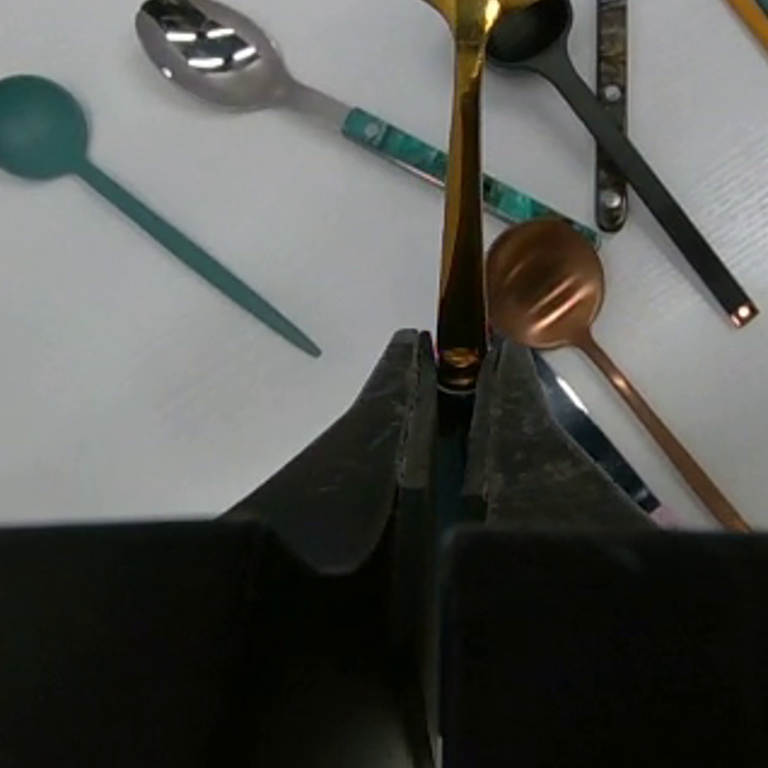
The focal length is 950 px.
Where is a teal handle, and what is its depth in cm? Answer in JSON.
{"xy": [119, 196], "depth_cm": 38.7}
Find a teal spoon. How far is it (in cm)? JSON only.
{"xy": [27, 121], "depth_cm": 38.5}
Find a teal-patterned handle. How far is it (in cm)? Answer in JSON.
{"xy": [365, 129], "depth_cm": 38.4}
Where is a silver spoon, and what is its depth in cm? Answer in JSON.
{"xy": [199, 39], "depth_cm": 38.2}
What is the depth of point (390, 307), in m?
0.375
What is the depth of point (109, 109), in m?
0.400
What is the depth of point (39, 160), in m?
0.387
